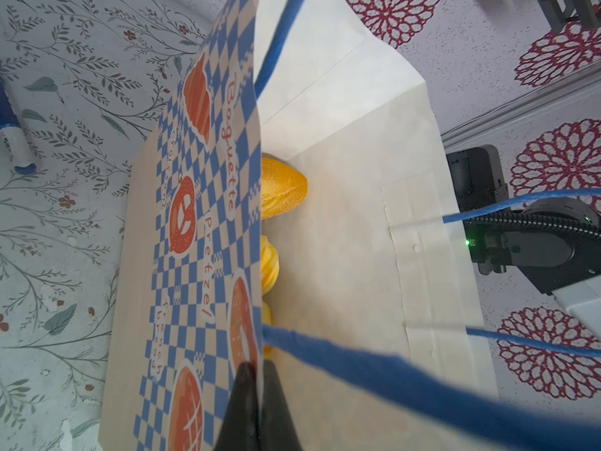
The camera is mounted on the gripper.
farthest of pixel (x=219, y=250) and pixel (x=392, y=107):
Pixel (x=392, y=107)
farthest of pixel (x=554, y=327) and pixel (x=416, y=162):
Pixel (x=554, y=327)
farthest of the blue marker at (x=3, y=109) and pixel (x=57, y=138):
Pixel (x=57, y=138)
